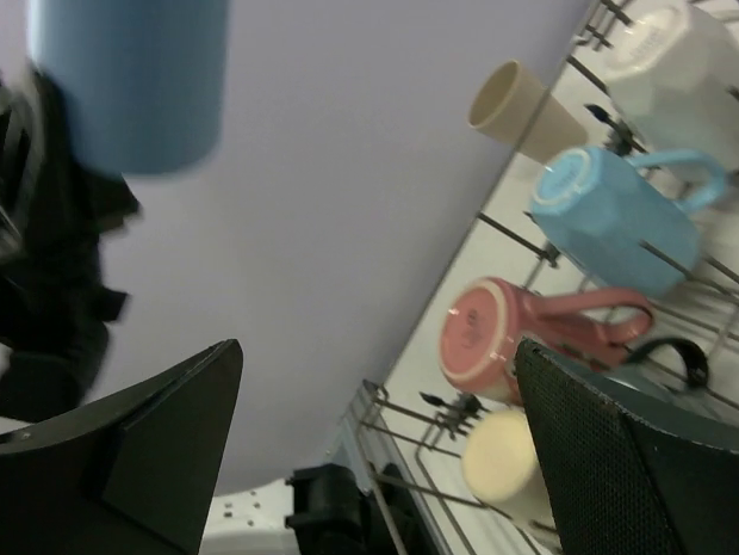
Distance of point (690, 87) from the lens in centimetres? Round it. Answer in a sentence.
The camera sees point (690, 87) at a depth of 30 centimetres.
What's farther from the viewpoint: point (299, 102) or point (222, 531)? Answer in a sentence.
As for point (299, 102) and point (222, 531), the farther away is point (299, 102).
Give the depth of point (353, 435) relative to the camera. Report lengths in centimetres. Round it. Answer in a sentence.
The depth of point (353, 435) is 75 centimetres.
